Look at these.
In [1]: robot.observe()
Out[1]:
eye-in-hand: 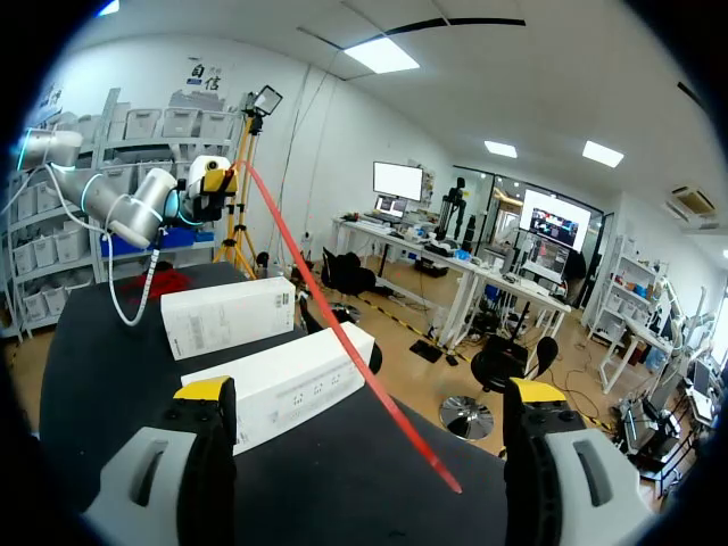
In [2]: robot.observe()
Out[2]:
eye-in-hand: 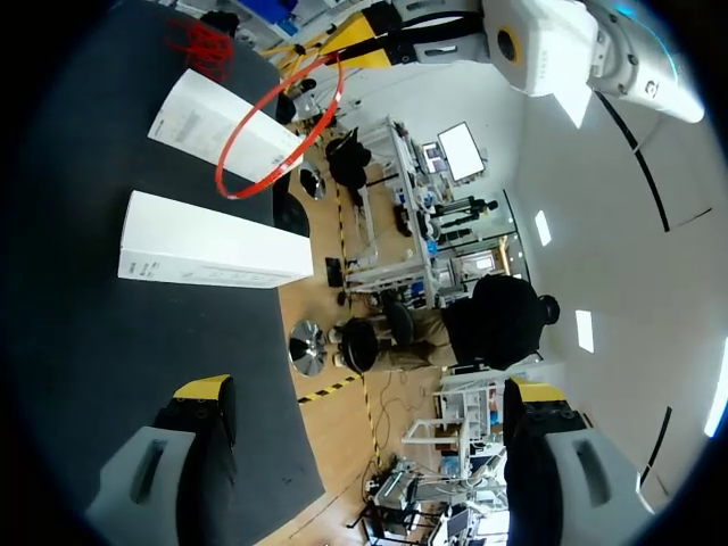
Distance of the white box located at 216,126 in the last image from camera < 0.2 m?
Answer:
no
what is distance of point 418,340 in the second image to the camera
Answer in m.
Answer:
Estimated at 1.57 m.
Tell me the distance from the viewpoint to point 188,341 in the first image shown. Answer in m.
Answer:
0.33 m or so.
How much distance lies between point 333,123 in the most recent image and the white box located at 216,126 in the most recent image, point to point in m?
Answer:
Around 2.59 m, point to point.
